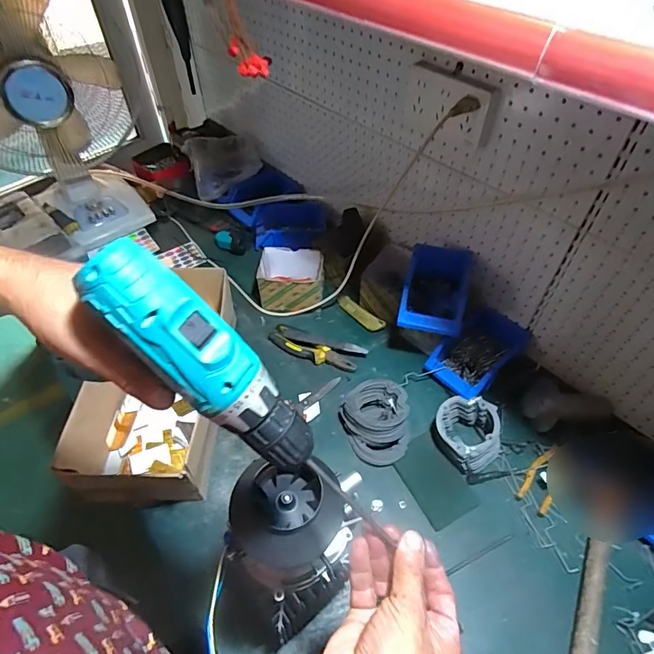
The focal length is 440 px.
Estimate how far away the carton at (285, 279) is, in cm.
98.3
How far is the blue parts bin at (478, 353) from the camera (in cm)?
86.1
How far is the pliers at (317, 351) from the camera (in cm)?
91.2
